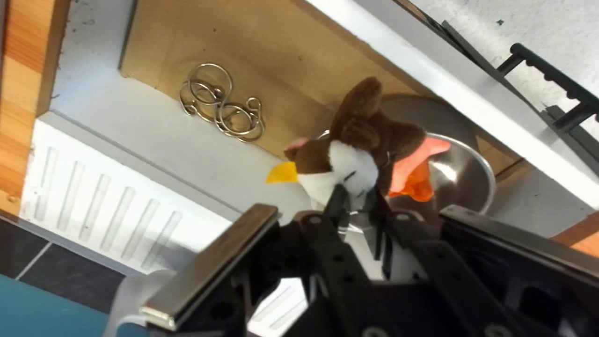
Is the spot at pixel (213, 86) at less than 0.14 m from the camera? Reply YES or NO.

NO.

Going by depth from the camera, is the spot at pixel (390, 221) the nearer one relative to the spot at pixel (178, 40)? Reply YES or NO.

YES.

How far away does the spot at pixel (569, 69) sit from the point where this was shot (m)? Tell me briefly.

About 0.685 m from the camera.

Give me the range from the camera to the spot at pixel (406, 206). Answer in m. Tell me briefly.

Estimated at 0.283 m.

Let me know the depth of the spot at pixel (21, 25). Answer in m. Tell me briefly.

Somewhere near 0.180 m.

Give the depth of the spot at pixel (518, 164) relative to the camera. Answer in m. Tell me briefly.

0.275 m or so.

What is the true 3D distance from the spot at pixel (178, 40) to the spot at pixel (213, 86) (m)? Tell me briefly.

About 0.042 m.

